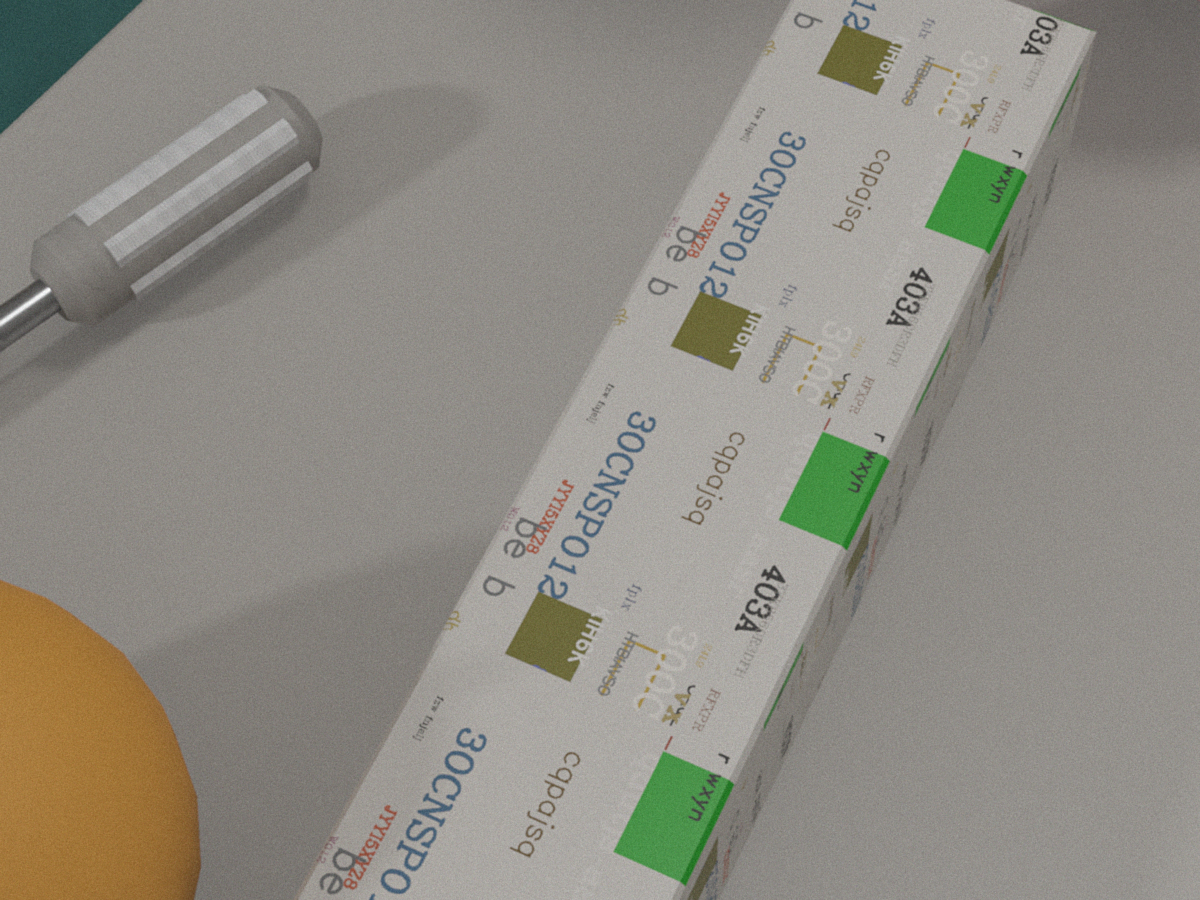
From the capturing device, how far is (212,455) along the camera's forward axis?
0.396m

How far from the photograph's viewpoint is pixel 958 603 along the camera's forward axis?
38.0cm

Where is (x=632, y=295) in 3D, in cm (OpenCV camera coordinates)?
(0.5, -2.2, 36.3)

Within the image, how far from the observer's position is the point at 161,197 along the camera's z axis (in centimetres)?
39.9

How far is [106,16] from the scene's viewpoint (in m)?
1.464

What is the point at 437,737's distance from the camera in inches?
13.06

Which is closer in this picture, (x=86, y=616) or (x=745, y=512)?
(x=745, y=512)

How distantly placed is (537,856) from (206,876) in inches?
2.47

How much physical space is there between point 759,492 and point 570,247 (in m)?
0.079

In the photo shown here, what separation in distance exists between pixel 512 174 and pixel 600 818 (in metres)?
0.132

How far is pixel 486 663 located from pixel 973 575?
0.085 m

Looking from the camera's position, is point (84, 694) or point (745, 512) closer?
point (84, 694)

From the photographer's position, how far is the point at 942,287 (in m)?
0.362

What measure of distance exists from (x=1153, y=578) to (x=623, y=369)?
0.289 ft

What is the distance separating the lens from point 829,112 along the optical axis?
1.237 ft

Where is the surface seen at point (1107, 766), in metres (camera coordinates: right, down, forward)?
(0.073, 0.045, 0.368)

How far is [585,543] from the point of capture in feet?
1.131

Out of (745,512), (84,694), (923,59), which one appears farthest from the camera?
(923,59)

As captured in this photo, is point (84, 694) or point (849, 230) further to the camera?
point (849, 230)

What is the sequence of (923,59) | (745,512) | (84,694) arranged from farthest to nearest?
(923,59) → (745,512) → (84,694)

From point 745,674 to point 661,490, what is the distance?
0.096 ft

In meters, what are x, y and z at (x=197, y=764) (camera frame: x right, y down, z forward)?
(-0.058, 0.046, 0.371)

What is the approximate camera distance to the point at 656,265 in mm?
365
